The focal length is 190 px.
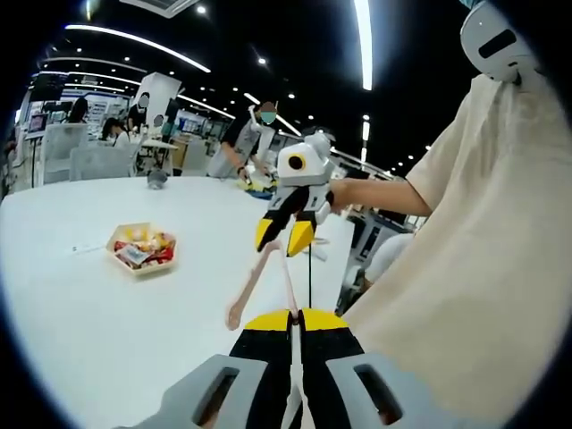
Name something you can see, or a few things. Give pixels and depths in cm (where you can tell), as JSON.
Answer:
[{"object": "hexagonal container", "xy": [141, 247], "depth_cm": 38.1}, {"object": "white table", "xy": [107, 321]}]

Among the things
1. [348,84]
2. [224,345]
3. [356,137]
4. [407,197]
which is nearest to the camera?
[224,345]

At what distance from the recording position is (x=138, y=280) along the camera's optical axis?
0.30m

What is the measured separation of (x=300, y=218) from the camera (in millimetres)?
242

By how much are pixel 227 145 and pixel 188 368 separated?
1.46m

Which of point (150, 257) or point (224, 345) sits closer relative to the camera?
point (224, 345)

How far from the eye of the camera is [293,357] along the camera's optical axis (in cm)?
30.4

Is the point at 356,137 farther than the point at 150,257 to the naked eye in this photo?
Yes

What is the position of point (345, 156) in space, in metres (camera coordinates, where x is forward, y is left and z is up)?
(5.225, -1.613, 1.896)

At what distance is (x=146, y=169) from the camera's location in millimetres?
2830

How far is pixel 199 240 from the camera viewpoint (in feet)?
1.86

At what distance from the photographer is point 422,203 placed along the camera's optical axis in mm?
336

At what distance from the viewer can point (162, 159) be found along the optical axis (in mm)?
2919

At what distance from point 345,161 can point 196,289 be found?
553.7 centimetres

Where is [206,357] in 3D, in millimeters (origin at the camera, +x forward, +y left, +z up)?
(236, 144, -233)

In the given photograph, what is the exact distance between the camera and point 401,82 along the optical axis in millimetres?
2003

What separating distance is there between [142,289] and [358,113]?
4.94m

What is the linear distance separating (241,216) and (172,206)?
336mm
